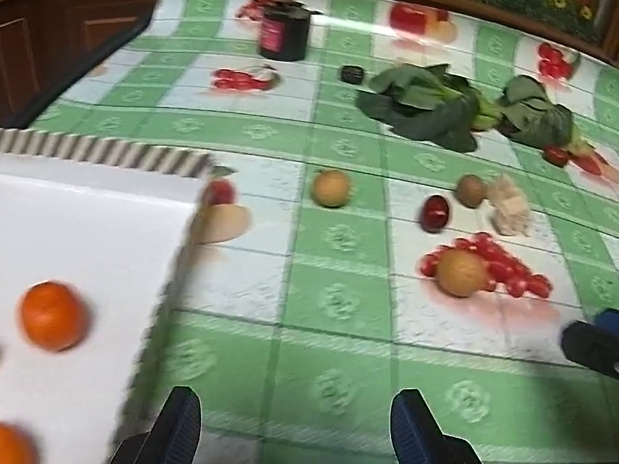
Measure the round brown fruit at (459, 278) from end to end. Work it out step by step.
Actual size ~ 2.6 cm
Opposite edges: (457, 297), (464, 250)
Size in the image = sqrt((464 - 457)**2 + (297 - 250)**2) = 48 px
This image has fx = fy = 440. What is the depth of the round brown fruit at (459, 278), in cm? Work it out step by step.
Distance = focal length * actual size / size in the image = 440 * 2.6 / 48 = 23.8 cm
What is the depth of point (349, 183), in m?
0.270
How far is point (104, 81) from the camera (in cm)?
37.4
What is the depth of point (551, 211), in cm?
31.3
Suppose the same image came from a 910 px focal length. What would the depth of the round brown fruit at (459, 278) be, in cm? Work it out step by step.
Distance = focal length * actual size / size in the image = 910 * 2.6 / 48 = 49.3 cm
